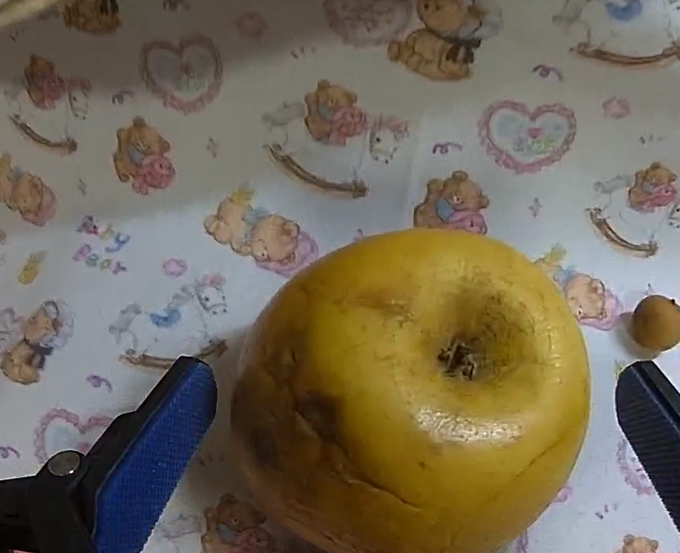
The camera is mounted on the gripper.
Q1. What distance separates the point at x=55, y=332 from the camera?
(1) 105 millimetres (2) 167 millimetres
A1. 2

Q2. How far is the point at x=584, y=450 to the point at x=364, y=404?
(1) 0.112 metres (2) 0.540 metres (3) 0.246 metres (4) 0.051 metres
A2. 1

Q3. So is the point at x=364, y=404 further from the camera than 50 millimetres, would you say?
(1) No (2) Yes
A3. 2

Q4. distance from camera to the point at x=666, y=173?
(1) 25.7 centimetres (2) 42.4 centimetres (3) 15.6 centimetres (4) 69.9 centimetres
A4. 3

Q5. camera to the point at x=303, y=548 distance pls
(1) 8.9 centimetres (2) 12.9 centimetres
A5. 2

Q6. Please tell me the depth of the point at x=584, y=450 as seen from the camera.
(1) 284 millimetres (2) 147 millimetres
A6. 2

